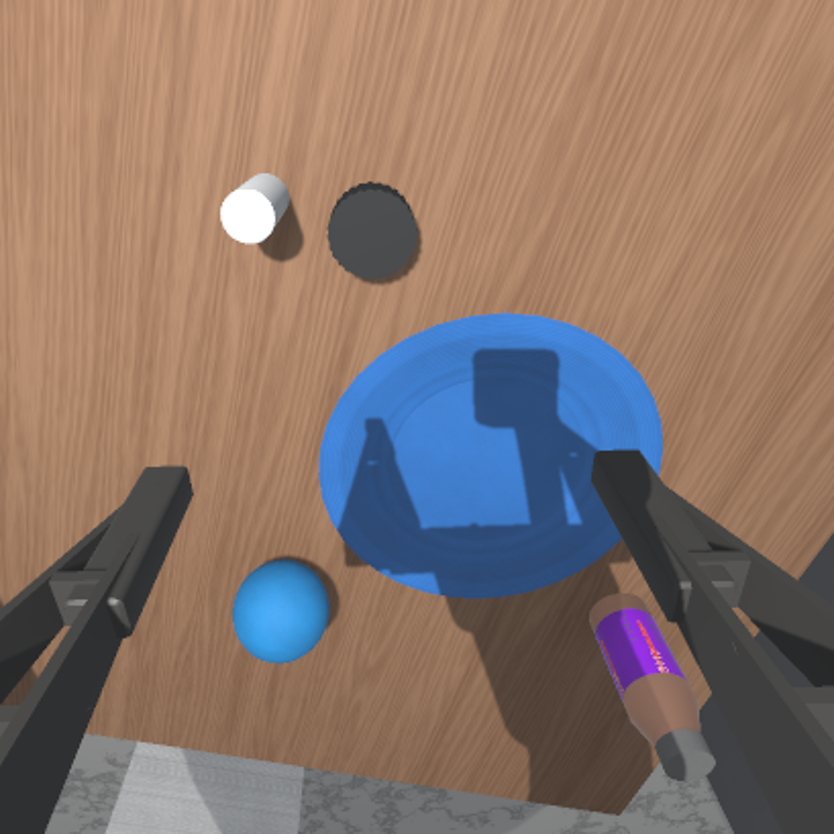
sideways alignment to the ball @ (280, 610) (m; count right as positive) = -0.06
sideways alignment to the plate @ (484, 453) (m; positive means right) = +0.07
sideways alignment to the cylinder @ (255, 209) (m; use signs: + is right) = -0.06
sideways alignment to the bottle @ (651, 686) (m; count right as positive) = +0.18
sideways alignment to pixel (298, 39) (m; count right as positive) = -0.04
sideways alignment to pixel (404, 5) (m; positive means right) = +0.01
